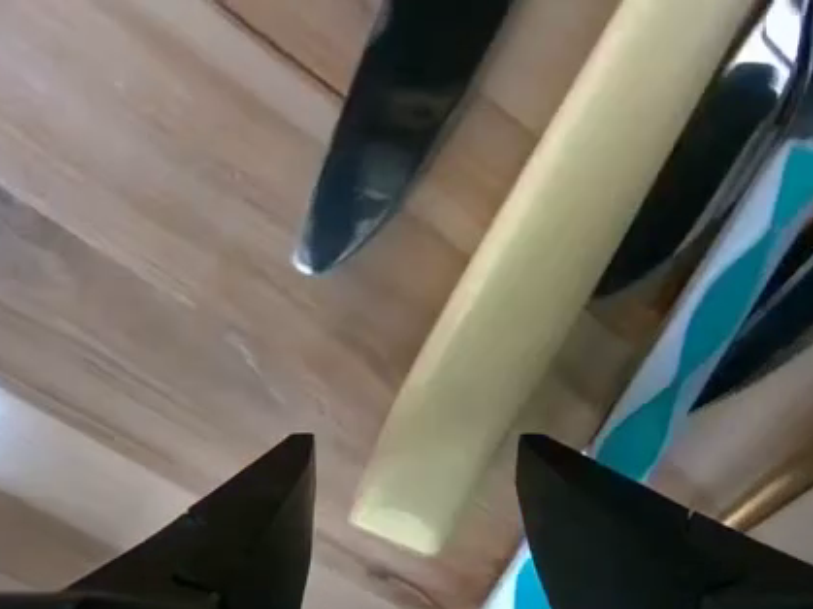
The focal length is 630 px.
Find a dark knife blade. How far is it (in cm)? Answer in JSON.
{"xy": [383, 134], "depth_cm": 8.9}
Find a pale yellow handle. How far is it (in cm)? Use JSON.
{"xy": [538, 272], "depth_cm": 9.3}
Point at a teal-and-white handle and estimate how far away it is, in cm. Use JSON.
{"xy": [674, 388], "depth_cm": 10.7}
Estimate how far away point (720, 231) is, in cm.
9.1
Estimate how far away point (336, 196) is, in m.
0.096
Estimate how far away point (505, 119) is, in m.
0.087
